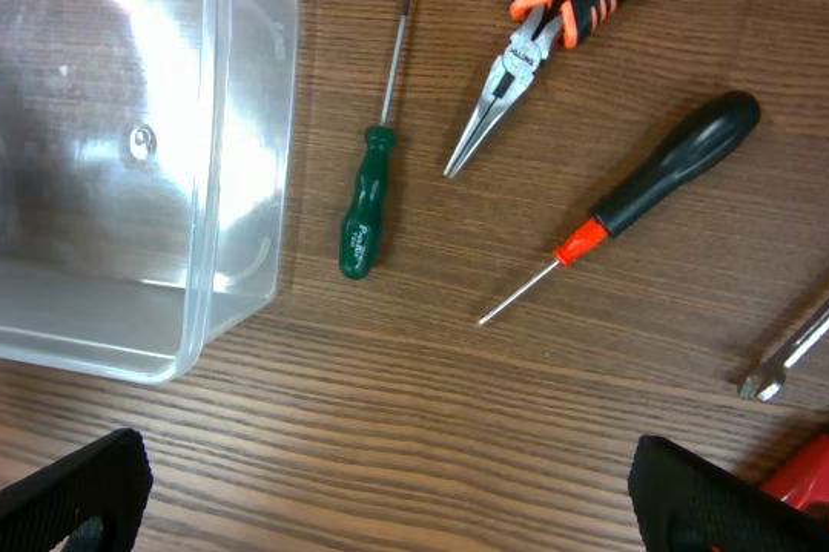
remaining end effector advance to the pliers located at x=568, y=22:
16.3 cm
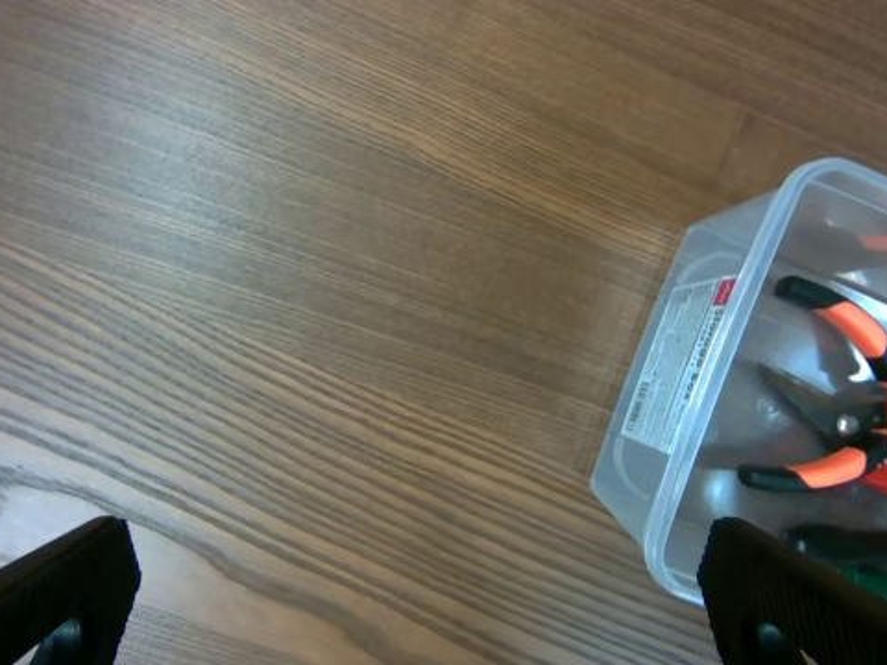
remaining end effector advance to the container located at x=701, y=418:
12.1 cm
